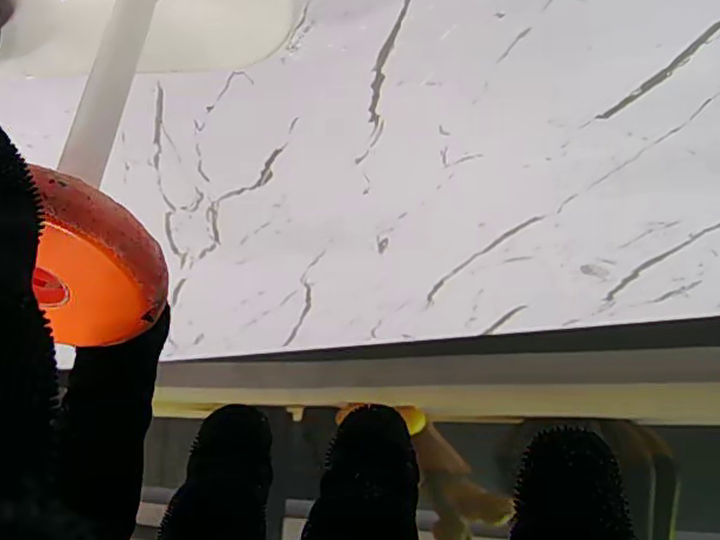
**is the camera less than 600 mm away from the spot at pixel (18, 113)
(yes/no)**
yes

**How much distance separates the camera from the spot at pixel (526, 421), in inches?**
about 26.0 in

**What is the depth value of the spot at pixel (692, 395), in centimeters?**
about 60.9 cm

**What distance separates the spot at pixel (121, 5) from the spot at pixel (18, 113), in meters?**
about 0.152 m

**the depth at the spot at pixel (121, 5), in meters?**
about 0.148 m

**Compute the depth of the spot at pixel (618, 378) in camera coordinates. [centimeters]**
about 63.6 cm

